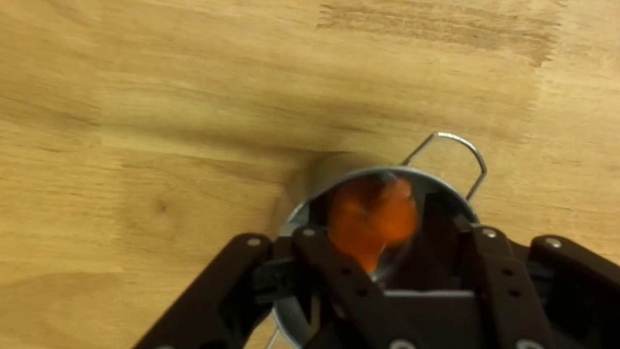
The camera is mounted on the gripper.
which nearer the orange rubber duck seen at (373, 220) or point (157, 316): The orange rubber duck seen at (373, 220)
